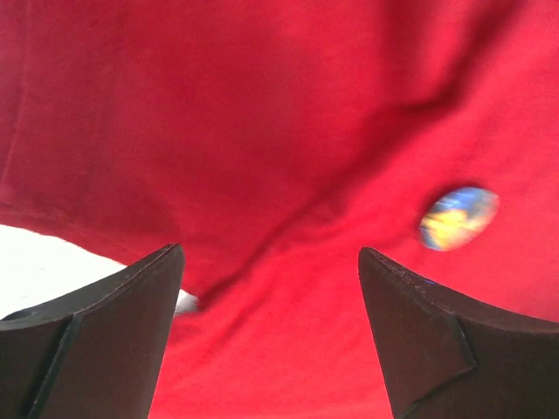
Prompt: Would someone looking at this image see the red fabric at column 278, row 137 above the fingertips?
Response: Yes.

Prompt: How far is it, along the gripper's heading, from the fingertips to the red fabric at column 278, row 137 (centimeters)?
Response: It's 3.6 cm.

